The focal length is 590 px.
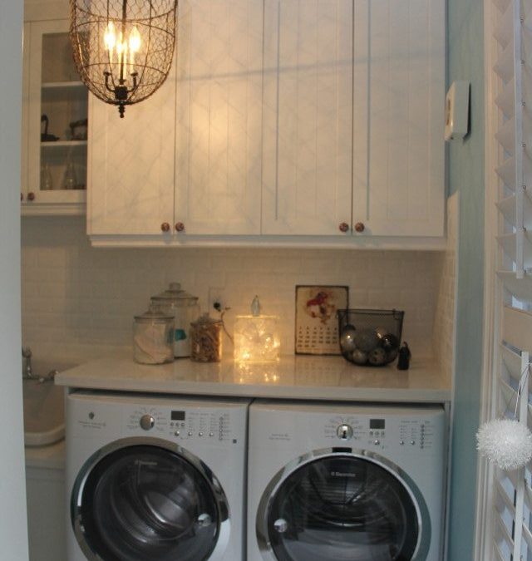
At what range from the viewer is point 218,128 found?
227 centimetres

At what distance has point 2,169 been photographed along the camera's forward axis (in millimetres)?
579

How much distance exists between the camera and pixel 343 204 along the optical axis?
7.23 feet

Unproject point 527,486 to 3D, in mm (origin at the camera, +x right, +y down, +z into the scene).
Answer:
(464, 366, 1040)

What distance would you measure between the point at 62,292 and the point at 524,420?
2.28 metres

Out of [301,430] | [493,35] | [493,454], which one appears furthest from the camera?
[301,430]

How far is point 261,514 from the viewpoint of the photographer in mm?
1932

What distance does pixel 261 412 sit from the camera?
1.95m

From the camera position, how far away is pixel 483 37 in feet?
4.97

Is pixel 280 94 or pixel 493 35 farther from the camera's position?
pixel 280 94

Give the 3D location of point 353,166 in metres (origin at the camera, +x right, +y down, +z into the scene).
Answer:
(0.33, -0.43, 2.20)

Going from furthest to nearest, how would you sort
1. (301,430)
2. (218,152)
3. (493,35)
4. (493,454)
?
(218,152) > (301,430) > (493,35) > (493,454)

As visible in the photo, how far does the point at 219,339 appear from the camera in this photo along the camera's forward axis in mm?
2395

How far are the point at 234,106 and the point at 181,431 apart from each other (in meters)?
1.23

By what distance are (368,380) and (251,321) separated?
59 centimetres

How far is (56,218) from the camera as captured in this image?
280 centimetres

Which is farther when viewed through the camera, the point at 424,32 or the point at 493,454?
the point at 424,32

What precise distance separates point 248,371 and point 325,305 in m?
0.54

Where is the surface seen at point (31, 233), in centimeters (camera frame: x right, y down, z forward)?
(-113, -23, 283)

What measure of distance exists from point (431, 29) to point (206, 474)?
179 centimetres

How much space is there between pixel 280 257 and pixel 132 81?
1032mm

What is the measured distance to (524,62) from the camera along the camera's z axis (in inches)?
40.2

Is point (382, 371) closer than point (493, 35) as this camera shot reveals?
No
